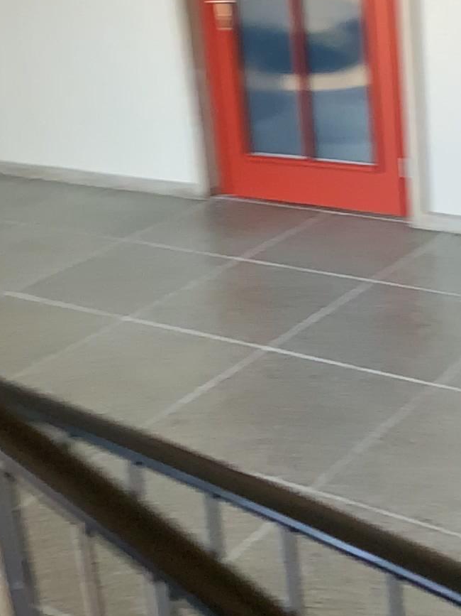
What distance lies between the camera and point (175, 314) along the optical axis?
4.29m

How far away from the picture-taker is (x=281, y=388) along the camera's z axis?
143 inches

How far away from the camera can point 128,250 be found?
5033 millimetres

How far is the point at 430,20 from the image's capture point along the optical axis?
4.60m

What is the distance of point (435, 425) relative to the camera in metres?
3.28

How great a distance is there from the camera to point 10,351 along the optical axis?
164 inches

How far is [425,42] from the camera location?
4645mm

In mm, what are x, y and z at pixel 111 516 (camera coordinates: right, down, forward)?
(-94, 166, 932)

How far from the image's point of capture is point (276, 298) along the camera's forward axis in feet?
14.2

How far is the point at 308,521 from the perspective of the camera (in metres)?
2.09
